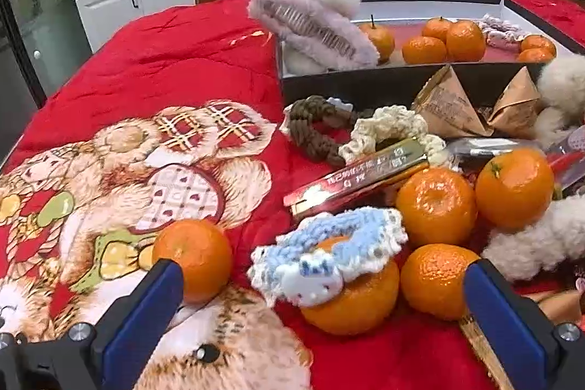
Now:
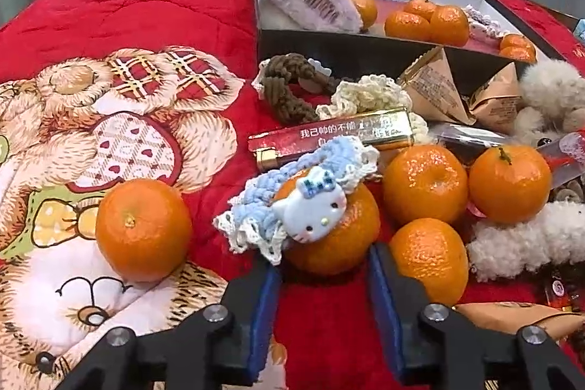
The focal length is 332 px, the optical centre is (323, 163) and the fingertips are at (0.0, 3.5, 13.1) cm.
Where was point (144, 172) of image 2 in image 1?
[193, 213]
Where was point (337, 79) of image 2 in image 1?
[357, 113]
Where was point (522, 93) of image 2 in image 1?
[539, 95]
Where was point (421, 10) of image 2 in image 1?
[435, 30]
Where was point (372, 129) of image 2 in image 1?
[389, 161]
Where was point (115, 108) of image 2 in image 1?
[165, 161]
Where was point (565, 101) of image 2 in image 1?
[581, 94]
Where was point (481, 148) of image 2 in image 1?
[488, 159]
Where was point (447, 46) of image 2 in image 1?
[457, 65]
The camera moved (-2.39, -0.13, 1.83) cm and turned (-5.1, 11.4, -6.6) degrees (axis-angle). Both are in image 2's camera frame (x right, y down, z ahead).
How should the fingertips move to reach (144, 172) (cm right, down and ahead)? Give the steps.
Match in image 1: (193, 213)
Lens distortion: too large to triangulate
Depth by eye ≈ 14.3 cm
Right of the camera ≈ -8.6 cm
Down from the camera ≈ 0.4 cm
Offset = (right, down, depth) - fingertips = (-8.6, 0.4, 14.3) - (0.0, 3.5, 13.1) = (-8.6, -3.1, 1.2) cm
Between the fingers? no
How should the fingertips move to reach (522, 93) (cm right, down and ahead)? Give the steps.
Match in image 1: (539, 95)
Lens distortion: too large to triangulate
Depth by eye ≈ 20.6 cm
Right of the camera ≈ 14.5 cm
Down from the camera ≈ -5.0 cm
Offset = (right, down, depth) - fingertips = (14.5, -5.0, 20.6) - (0.0, 3.5, 13.1) = (14.5, -8.5, 7.5) cm
Between the fingers? no
